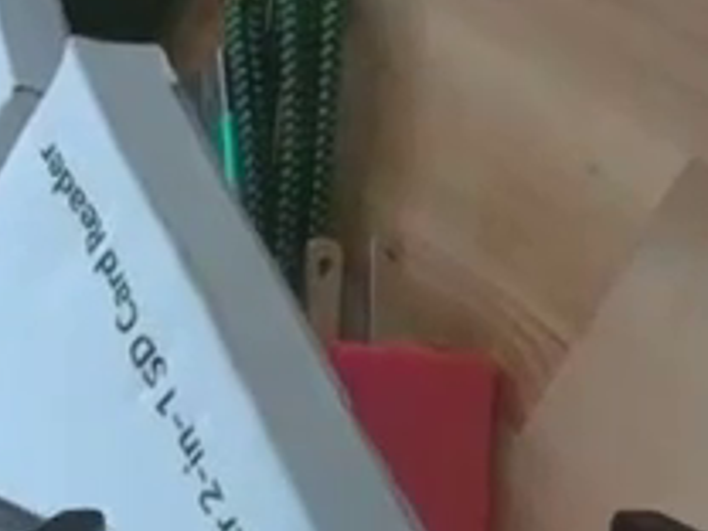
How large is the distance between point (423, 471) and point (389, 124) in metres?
0.062

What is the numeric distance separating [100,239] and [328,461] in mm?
46

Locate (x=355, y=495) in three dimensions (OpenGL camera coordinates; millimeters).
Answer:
(0, -25, -121)

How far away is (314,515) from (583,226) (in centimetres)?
6.1

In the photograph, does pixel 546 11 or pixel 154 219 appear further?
pixel 546 11

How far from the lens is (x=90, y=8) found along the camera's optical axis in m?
0.226

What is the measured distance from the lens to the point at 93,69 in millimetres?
147

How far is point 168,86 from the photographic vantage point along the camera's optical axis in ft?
0.498

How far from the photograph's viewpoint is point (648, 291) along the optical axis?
0.147m

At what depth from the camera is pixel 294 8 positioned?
0.617 ft

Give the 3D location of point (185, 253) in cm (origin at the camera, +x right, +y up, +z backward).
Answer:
(-2.1, 0.1, -13.5)

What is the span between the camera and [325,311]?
6.91 inches

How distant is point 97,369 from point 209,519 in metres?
0.029

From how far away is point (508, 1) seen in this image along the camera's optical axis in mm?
171

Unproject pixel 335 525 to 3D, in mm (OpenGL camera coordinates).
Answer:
(-2, -28, -117)

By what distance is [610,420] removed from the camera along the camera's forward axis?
0.148 metres

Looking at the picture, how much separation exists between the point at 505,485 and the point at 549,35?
6.4cm

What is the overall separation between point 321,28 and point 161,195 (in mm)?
61

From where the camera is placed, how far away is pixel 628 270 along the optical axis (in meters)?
0.150
